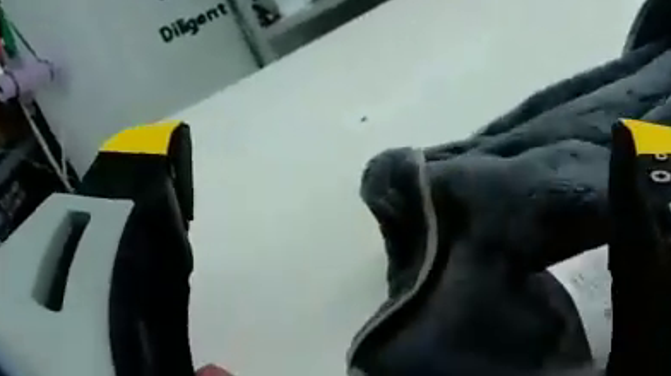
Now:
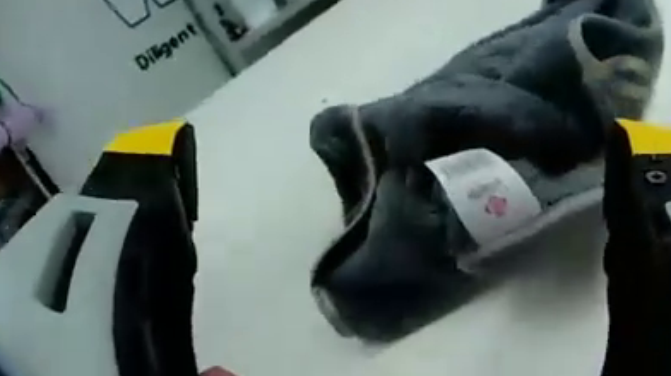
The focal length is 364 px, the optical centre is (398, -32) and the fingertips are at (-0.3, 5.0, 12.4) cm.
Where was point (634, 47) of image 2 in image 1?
out of view
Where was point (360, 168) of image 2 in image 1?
[417, 226]
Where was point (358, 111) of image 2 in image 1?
[426, 162]
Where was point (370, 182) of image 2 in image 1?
[430, 245]
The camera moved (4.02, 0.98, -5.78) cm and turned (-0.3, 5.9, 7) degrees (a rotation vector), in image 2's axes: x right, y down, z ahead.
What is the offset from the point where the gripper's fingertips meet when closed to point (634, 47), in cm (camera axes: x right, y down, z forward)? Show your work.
In image 1: out of view, so can't triangulate
Depth ~ 22.7 cm
Right of the camera ~ 17.7 cm
Down from the camera ~ 5.9 cm
From the fingertips = (right, down, depth) - fingertips = (17.7, 5.9, 22.7) - (-0.3, 5.0, 12.4) = (18.0, 0.9, 10.3) cm
Between the fingers? no
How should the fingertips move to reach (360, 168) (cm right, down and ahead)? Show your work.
In image 1: (417, 226)
Lens distortion: too large to triangulate
Depth ~ 23.9 cm
Right of the camera ~ -2.8 cm
Down from the camera ~ 14.8 cm
From the fingertips = (right, down, depth) - fingertips = (-2.8, 14.8, 23.9) - (-0.3, 5.0, 12.4) = (-2.5, 9.8, 11.5) cm
Between the fingers? no
